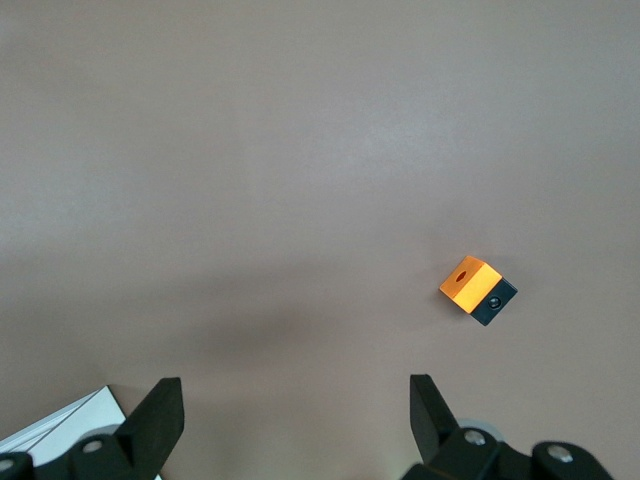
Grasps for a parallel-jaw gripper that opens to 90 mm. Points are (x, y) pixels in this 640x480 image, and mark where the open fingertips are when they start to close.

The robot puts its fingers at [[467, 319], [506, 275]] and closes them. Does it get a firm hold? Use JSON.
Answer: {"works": true}

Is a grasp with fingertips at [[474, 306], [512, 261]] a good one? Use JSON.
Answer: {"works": false, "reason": "finger_hits_object"}

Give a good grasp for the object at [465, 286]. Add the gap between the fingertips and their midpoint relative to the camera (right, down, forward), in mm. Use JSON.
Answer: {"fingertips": [[458, 312], [493, 264]], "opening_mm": 88, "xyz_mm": [233, 71, 585]}

